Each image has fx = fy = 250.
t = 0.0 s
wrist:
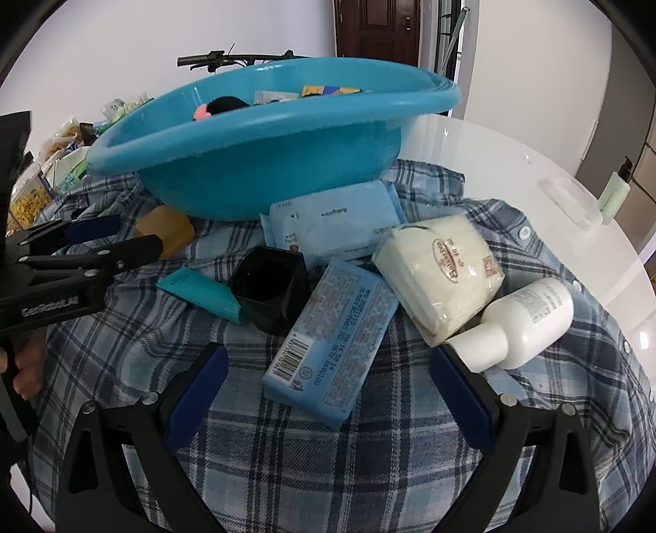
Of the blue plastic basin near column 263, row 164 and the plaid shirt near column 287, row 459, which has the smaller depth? the plaid shirt
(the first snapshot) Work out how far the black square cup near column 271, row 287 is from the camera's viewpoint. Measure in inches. 4.9 in
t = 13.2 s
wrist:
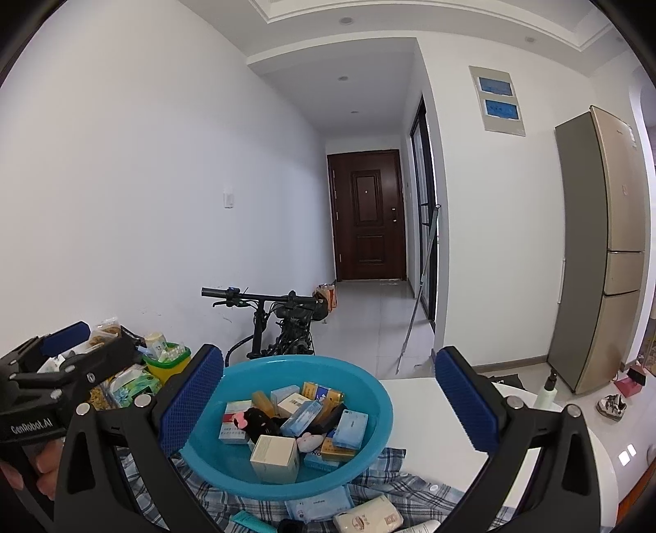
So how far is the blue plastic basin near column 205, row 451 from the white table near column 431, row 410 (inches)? 16.5 in
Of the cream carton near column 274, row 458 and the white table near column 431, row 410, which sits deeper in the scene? the white table
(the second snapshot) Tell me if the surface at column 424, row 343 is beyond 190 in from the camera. no
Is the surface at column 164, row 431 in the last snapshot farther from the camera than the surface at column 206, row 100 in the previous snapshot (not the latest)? no
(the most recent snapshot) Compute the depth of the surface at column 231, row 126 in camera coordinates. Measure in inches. 51.1 in
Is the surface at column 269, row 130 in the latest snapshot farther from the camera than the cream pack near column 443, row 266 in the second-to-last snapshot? yes
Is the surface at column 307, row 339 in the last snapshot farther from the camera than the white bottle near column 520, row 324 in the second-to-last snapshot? yes
